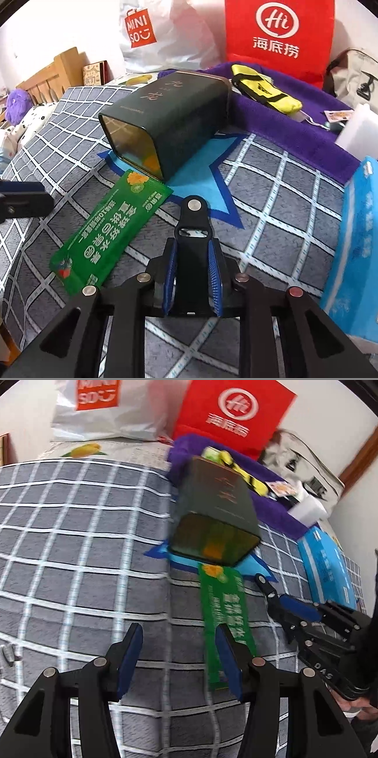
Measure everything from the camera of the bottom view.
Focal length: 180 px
Input: How far off is the spot at (256, 607) from whoever took this picture in mm?
Output: 187
Input: what depth is the spot at (121, 578) at
[mm]
Output: 148
Input: The strap at (264, 585) vs the spot at (148, 649), which is nearer the lens?
Output: spot at (148, 649)
Input: delta depth the spot at (294, 507) vs the spot at (252, 600) in mm?
Output: 96
Input: Tell me the distance from the viewpoint to the green packet at (222, 607). [mm]
Output: 167
Input: how about the spot at (215, 707), is it farther than 62 mm from the camera
Reply YES or NO.
Output: YES.
Input: From where this photo was taken, how far away is the spot at (132, 537) in mm?
Output: 171
